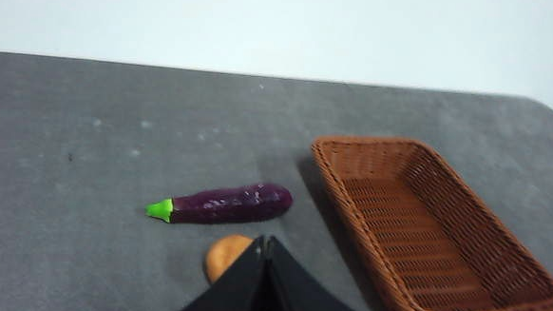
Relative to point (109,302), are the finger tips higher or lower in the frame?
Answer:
Higher.
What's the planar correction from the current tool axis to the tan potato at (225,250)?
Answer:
Left by 4 cm, then down by 15 cm.
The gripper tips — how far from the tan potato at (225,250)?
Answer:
~28 cm.
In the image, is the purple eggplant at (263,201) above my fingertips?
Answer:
Yes.
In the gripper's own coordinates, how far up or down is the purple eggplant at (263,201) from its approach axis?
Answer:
Down by 15 cm.
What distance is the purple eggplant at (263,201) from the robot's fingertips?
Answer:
~37 cm.
